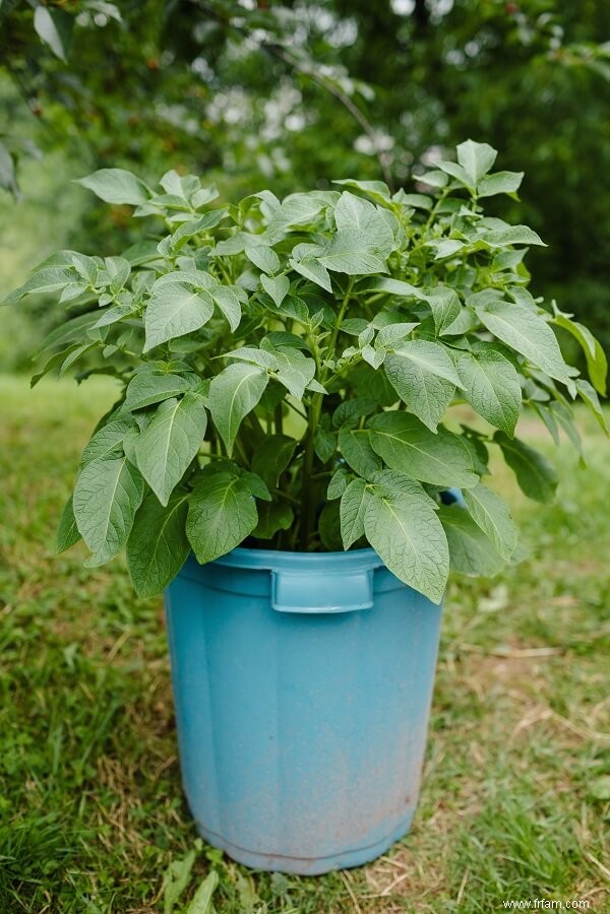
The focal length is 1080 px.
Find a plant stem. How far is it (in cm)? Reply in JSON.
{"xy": [311, 437], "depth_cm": 145.9}
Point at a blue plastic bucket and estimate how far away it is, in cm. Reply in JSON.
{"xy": [300, 704], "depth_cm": 145.6}
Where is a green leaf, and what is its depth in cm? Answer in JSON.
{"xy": [408, 534], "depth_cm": 130.9}
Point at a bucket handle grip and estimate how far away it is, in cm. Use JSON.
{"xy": [321, 591], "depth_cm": 137.0}
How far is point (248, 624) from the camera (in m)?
1.430
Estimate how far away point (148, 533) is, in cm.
137.4
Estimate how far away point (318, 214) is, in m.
1.432
